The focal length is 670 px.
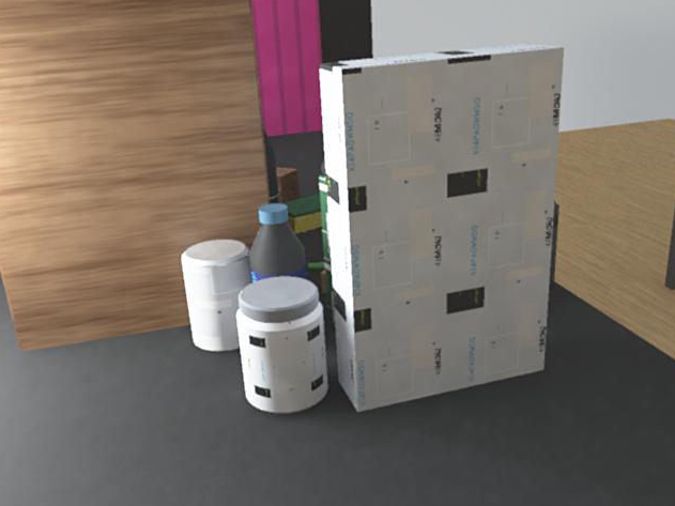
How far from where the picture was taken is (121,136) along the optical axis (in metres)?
0.720

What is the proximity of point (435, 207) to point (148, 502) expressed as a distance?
0.337m

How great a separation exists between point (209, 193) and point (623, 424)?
482mm

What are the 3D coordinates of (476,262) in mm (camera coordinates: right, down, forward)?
(125, 9, 613)

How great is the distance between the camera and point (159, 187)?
2.458ft

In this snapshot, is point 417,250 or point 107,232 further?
point 107,232

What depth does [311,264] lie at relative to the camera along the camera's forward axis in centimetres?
95.0

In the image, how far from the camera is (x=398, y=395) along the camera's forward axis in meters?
0.636

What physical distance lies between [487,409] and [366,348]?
0.126 meters

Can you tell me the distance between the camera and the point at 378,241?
0.575 metres

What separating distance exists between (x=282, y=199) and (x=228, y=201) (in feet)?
1.393

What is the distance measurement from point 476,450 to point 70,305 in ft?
1.578

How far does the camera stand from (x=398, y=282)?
1.952 feet

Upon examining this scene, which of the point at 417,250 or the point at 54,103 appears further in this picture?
the point at 54,103

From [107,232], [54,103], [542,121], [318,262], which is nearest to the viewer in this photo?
[542,121]

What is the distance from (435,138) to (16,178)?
448 mm

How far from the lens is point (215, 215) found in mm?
777

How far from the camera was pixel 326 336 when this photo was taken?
0.770 meters

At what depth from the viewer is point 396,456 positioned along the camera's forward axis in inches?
22.33

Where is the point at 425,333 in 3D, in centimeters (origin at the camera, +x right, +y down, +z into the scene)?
(8.0, 7.4, 62.2)

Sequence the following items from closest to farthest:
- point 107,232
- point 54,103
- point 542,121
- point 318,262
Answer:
1. point 542,121
2. point 54,103
3. point 107,232
4. point 318,262

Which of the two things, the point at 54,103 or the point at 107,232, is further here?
the point at 107,232

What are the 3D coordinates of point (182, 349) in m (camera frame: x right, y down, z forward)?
(-0.176, 0.109, 0.758)
